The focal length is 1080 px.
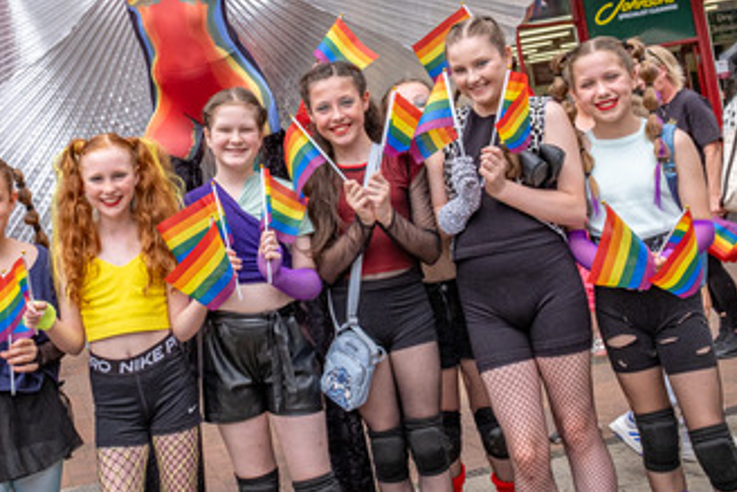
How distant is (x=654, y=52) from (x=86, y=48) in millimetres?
2682

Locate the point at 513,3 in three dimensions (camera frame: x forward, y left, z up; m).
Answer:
(3.31, -0.44, 0.75)

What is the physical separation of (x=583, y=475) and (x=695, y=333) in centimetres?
46

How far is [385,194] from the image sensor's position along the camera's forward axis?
2748mm

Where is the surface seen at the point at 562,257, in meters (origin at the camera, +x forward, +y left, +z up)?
(2.85, -0.49, -0.02)

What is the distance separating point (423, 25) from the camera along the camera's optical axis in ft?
11.1

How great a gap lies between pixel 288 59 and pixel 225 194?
81 centimetres

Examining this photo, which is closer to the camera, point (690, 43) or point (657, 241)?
point (657, 241)

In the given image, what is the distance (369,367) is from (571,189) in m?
0.70

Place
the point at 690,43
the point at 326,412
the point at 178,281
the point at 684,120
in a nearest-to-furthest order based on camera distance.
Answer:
the point at 178,281
the point at 326,412
the point at 684,120
the point at 690,43

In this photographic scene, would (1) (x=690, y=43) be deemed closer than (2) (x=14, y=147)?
No

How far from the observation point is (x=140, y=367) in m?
2.77

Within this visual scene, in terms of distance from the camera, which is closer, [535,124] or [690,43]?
[535,124]

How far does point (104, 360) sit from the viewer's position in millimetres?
2764

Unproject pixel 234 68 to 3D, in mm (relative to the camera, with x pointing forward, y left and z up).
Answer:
(3195, 402, 535)

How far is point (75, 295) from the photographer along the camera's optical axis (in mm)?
2772

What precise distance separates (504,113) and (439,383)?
0.72 meters

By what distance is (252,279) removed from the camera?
2800 millimetres

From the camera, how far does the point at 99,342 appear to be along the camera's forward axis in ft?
9.06

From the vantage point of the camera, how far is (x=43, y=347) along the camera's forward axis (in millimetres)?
2773

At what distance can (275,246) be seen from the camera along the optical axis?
2.72 metres

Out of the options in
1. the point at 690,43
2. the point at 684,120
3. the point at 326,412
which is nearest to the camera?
the point at 326,412

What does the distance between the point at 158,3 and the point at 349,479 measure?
151 centimetres
